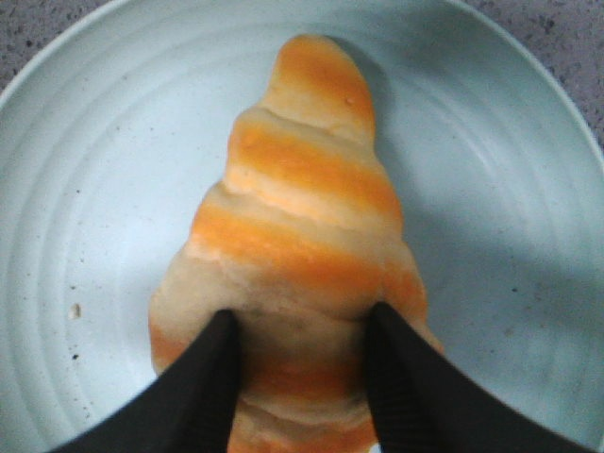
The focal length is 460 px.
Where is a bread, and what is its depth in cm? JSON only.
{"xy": [294, 245], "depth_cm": 11.4}
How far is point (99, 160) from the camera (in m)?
0.150
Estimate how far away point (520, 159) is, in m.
0.155
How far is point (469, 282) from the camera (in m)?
0.164
